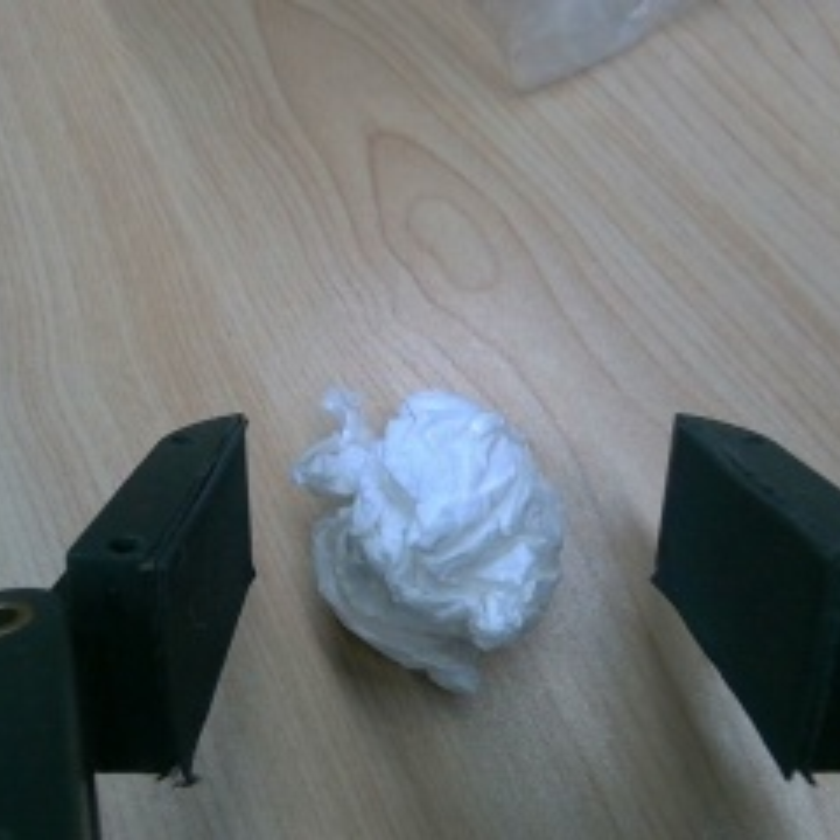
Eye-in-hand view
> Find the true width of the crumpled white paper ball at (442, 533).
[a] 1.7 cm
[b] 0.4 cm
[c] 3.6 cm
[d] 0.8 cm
c
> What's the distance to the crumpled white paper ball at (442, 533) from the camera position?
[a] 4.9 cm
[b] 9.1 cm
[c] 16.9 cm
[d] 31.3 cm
b
